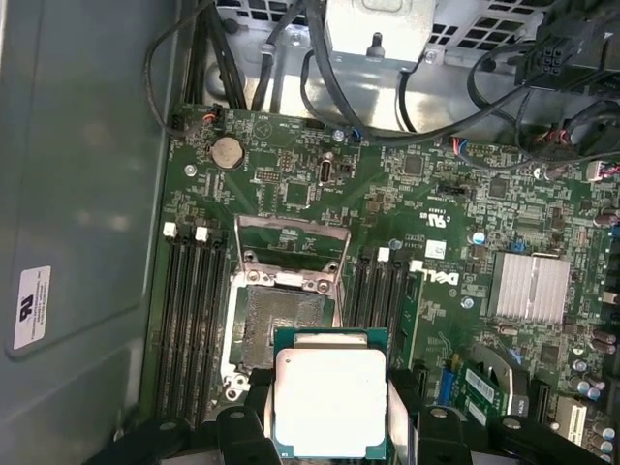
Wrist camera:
Query: If you trim the photo inward from its left edge, which gets cut off first, the cpu or the coin battery at (226,151)?
a) the cpu b) the coin battery
Result: b
Query: Towing the cpu and the coin battery at (226,151) away from the lens together, is the coin battery at (226,151) the trailing one?
a) no b) yes
Result: a
Query: Would a sleeve tailored to the coin battery at (226,151) be too loose on the silver heat sink at (531,287)?
a) no b) yes
Result: a
Query: Assuming they are the same real size, which would fill more of this camera's frame, the coin battery at (226,151) or the cpu?
a) the cpu b) the coin battery
Result: a
